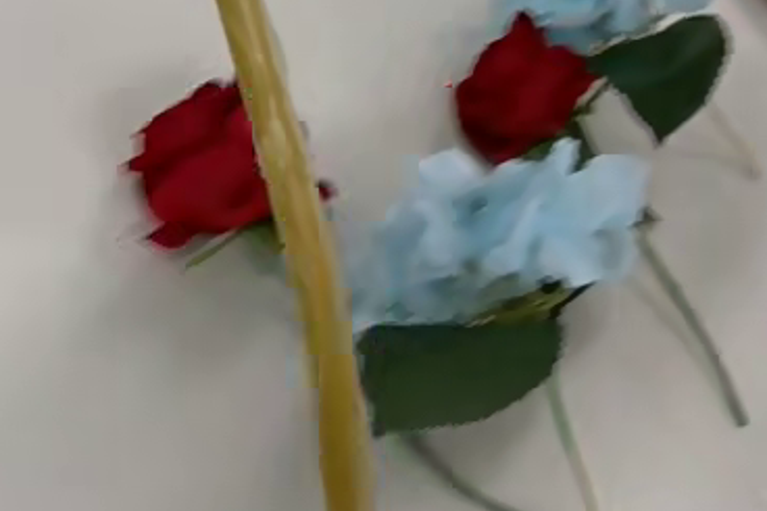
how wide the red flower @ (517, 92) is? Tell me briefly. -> Measured across, the red flower @ (517, 92) comes to 6.4 centimetres.
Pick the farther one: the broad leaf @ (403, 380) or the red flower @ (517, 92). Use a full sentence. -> Out of the broad leaf @ (403, 380) and the red flower @ (517, 92), the one further from the camera is the red flower.
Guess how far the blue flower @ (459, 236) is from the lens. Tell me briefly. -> The blue flower @ (459, 236) sits 37.3 centimetres from the camera.
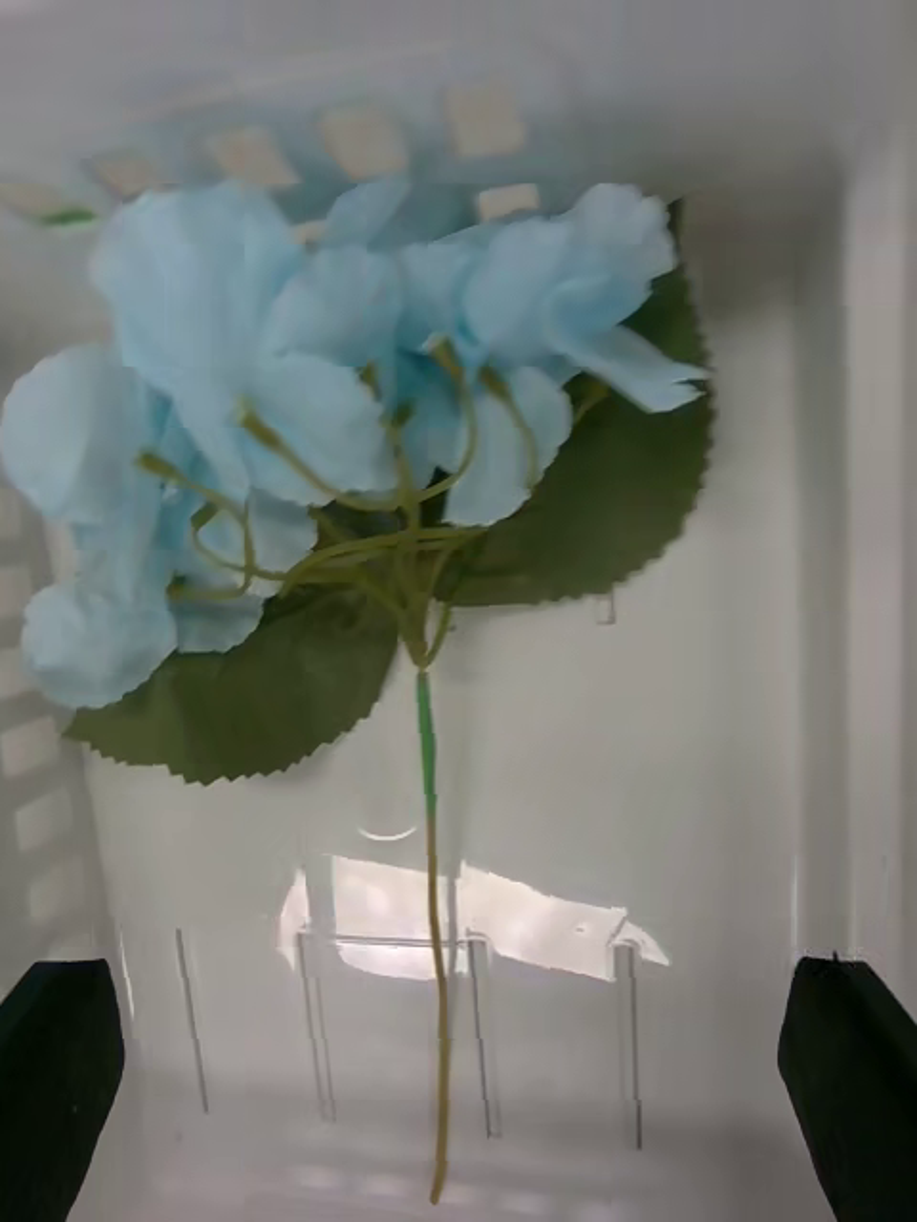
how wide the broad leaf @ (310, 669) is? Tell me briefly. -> Measured across, the broad leaf @ (310, 669) comes to 3.9 centimetres.
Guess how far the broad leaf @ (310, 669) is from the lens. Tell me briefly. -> The broad leaf @ (310, 669) sits 22.7 centimetres from the camera.
